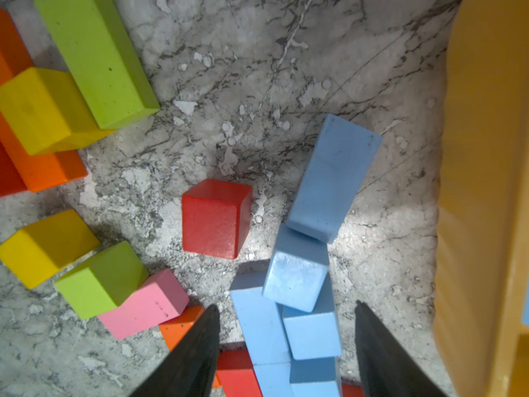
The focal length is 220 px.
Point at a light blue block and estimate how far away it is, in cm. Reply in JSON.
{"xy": [312, 332], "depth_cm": 12.7}
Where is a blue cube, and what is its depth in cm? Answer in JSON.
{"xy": [314, 375], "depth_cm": 14.1}
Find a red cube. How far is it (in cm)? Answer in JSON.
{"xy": [215, 203], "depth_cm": 10.9}
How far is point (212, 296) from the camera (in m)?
0.16
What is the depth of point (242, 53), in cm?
11.7
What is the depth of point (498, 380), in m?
0.08
